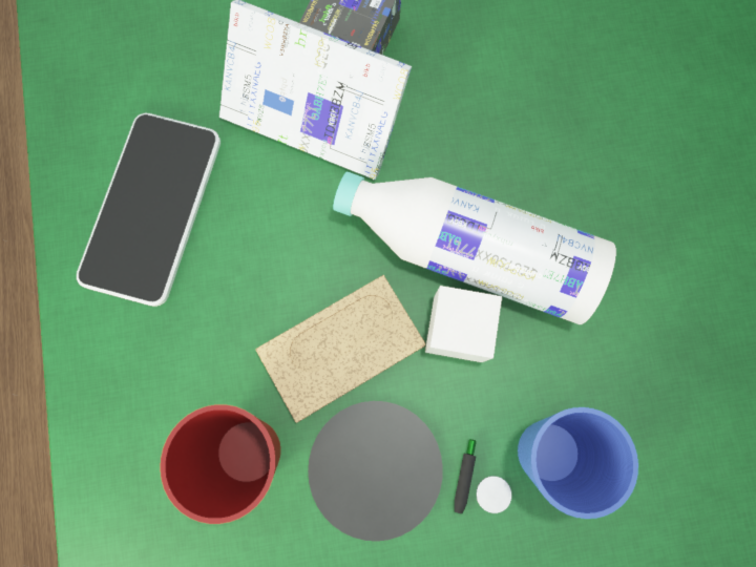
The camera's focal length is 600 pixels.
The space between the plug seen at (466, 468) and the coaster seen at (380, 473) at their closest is 0.01 m.
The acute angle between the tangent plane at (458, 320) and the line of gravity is 90°.
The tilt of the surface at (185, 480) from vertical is 7°.
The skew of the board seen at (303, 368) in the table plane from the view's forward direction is 58°.
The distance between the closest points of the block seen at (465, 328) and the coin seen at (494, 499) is 0.08 m.
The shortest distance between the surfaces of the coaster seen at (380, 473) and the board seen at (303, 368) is 0.01 m.
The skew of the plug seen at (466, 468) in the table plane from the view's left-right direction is 77°.
